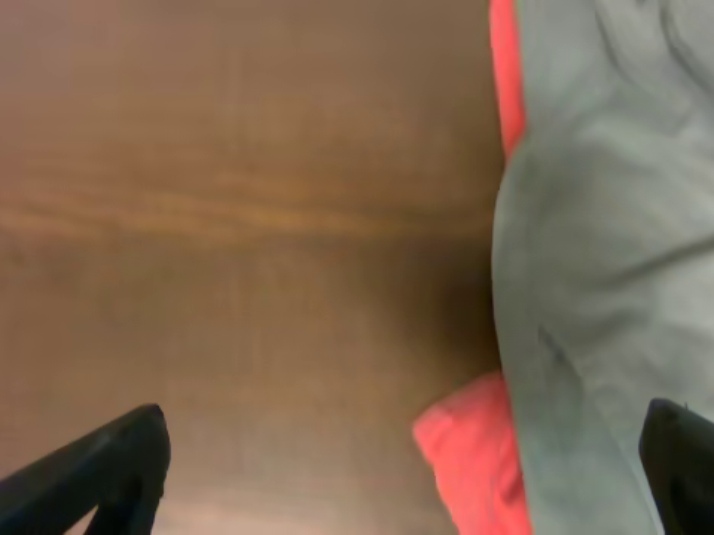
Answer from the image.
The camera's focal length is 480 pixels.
nearest pick (the point at (525, 363), the point at (155, 242)) - the point at (525, 363)
nearest pick (the point at (302, 45), the point at (619, 305)) - the point at (619, 305)
nearest pick (the point at (506, 452), the point at (430, 292)) - the point at (506, 452)
depth reading for the point at (174, 473) - 275mm
